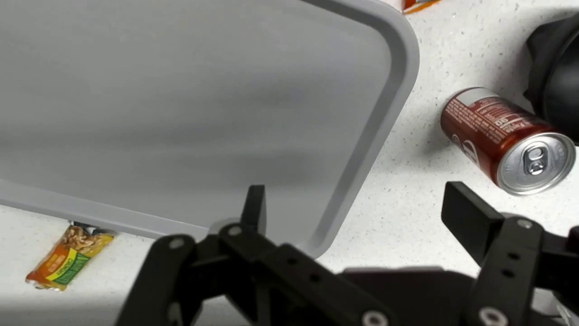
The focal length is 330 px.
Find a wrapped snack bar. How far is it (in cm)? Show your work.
Pixel: (67, 258)
Edge pixels: (55, 245), (83, 268)
Size in pixels = √((83 − 55)² + (268 − 245)²) = 36 px
Real size ≈ 4.0 cm
Depth = focal length × real size ÷ size in pixels = 330 × 4.0 ÷ 36 = 36.7 cm
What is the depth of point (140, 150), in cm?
33.9
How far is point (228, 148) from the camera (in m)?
0.34
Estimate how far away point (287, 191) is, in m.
0.37
